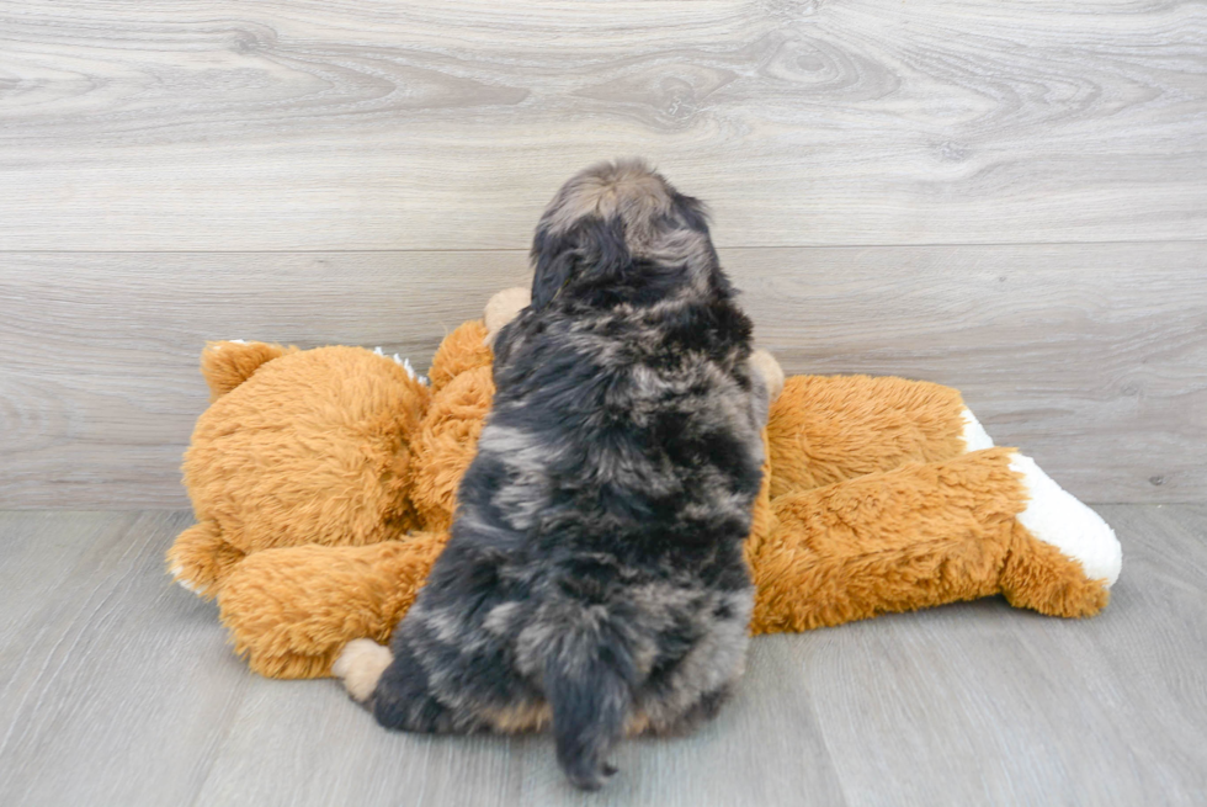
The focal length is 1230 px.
Grasp planning: width of the plush stuffed animal at column 404, row 445?
Options: 24.4 centimetres | 42.5 centimetres
24.4 centimetres

What size is the plush stuffed animal at column 404, row 445 along its longest edge?
Options: 106.4 centimetres | 55.0 centimetres
55.0 centimetres

Give me the range from the camera to the plush stuffed animal at column 404, row 445.
Options: 76.1 centimetres | 140.3 centimetres
76.1 centimetres

